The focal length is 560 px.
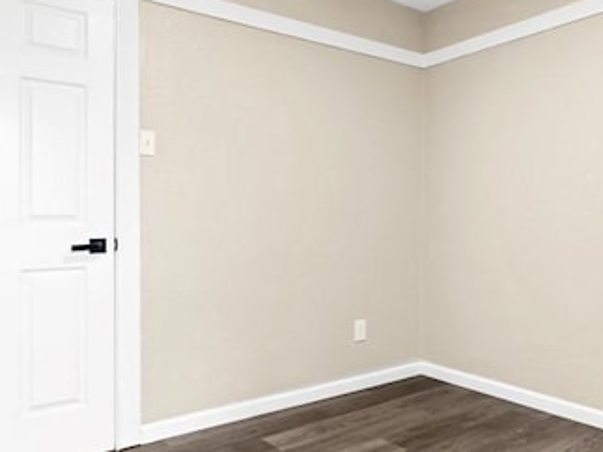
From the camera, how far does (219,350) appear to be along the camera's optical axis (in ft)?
10.7

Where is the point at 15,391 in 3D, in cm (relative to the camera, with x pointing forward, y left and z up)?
(274, 126, -74)

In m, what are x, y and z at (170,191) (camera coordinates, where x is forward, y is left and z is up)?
(3.11, 0.67, 0.18)

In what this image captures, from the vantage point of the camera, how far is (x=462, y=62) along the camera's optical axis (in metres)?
3.83

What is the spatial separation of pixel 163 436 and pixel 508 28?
10.3ft

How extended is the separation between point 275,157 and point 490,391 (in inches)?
80.7

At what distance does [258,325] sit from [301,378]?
0.47 m

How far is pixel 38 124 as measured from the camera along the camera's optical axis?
278 cm

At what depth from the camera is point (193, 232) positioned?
3184mm

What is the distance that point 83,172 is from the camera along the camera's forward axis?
2888mm

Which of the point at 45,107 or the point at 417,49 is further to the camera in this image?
the point at 417,49

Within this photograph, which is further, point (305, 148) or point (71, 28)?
point (305, 148)

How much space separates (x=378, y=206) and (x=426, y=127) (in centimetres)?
76

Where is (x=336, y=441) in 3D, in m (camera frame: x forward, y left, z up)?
(2.95, -0.20, -1.13)

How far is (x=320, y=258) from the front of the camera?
367cm

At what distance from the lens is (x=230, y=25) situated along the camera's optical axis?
330 centimetres

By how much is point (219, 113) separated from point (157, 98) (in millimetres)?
350

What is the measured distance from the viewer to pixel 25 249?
276 centimetres

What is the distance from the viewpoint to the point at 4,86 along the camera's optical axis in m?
2.70

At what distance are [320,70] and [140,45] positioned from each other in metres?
1.14

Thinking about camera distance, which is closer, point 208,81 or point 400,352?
point 208,81

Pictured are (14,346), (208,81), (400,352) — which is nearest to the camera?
(14,346)

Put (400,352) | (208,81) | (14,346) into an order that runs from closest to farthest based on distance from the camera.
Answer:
(14,346) → (208,81) → (400,352)
